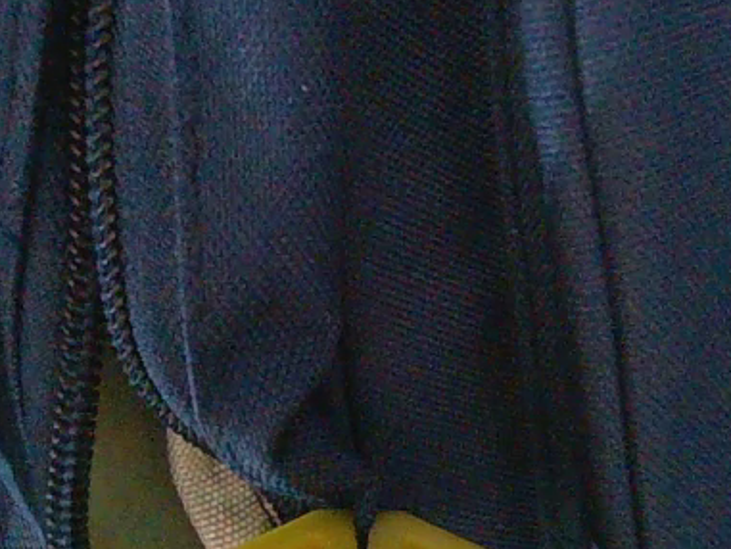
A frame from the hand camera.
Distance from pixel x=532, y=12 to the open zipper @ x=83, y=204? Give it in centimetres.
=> 5.6 centimetres
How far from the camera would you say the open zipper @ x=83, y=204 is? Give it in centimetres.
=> 8.6 centimetres
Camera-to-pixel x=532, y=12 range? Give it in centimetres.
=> 8.6 centimetres
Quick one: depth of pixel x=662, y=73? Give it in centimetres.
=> 8.9 centimetres
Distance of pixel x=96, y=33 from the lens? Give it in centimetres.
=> 8.0 centimetres
